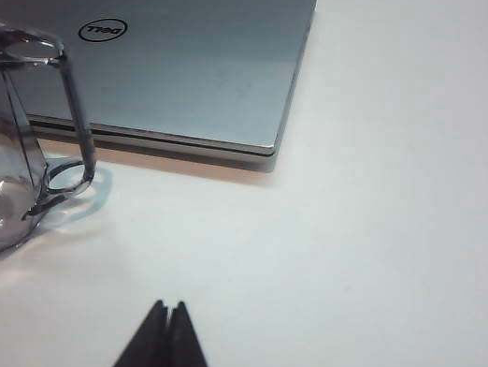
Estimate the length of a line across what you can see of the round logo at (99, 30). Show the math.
Real size ≈ 4.0 cm
Edge pixels: (79, 35), (127, 25)
Size in the image = √((127 - 79)² + (35 - 25)²) = 49 px
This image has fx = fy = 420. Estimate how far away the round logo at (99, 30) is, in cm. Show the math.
Distance = focal length × real size / size in the image = 420 × 4.0 / 49 = 34.3 cm
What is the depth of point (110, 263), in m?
0.208
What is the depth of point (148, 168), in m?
0.255
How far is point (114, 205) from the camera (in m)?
0.235
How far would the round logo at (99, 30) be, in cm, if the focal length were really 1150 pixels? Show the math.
Distance = focal length × real size / size in the image = 1150 × 4.0 / 49 = 93.9 cm
